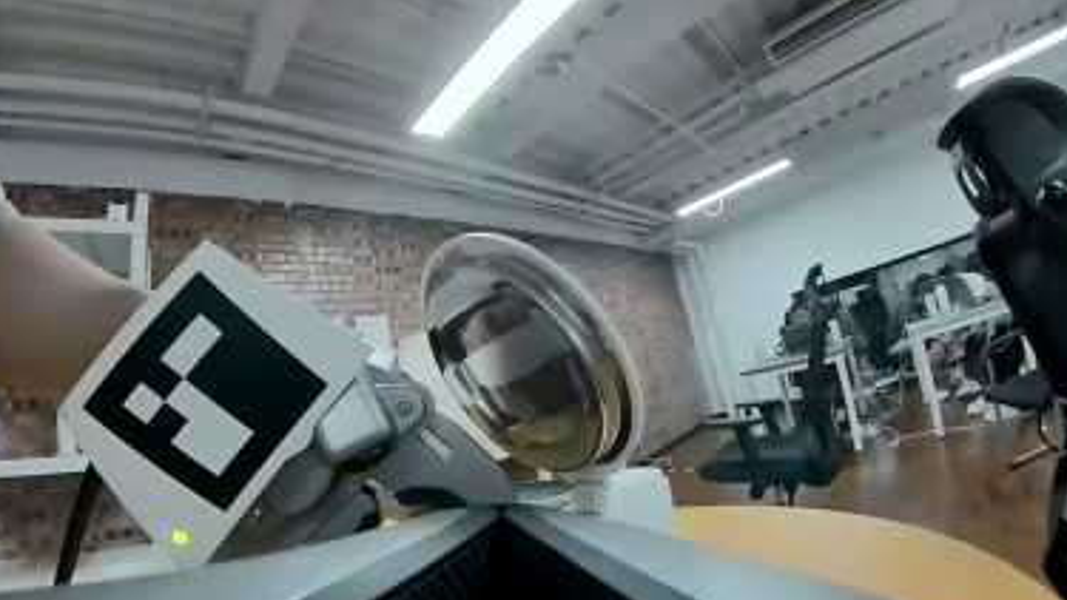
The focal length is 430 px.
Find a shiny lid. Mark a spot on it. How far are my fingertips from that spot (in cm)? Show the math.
Where the fingertips would meet: pixel (480, 499), depth ≈ 10.7 cm
Shiny lid: pixel (527, 345), depth ≈ 17.6 cm
Forward = object depth - fingertip depth = 17.6 - 10.7 = 6.9 cm
Right of the fingertips ≈ 1.5 cm
Down from the fingertips ≈ -3.3 cm
Straight-line distance = √(forward² + right² + down²) = √(6.9² + 1.5² + (-3.3)²) = 7.8 cm
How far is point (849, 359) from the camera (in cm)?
328.1
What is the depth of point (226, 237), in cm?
210.3
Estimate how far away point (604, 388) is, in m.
0.157
